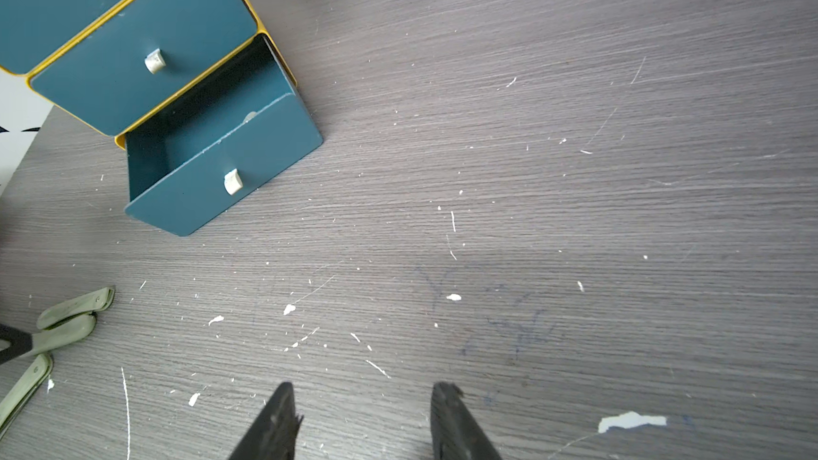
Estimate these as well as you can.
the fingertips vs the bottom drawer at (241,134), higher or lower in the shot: lower
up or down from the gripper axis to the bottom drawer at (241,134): up
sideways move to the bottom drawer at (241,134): 119 millimeters left
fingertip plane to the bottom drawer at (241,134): 221 millimeters
